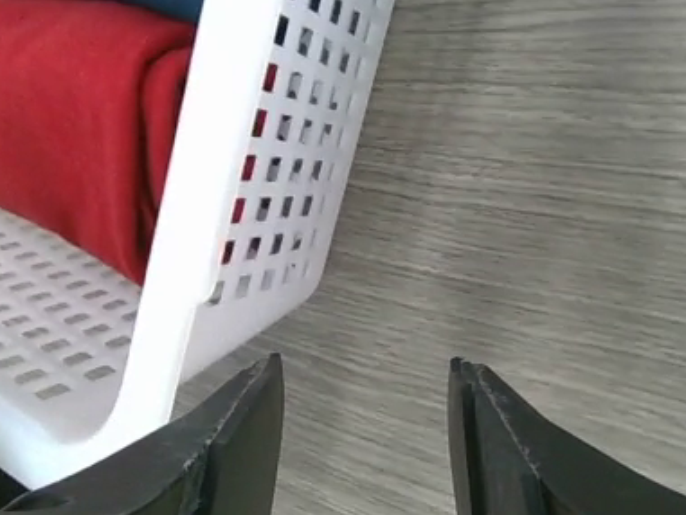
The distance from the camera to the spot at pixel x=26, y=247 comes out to 263 mm.
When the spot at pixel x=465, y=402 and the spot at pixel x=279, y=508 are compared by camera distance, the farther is the spot at pixel x=279, y=508.
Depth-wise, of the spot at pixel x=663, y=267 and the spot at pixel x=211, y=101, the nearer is the spot at pixel x=211, y=101.
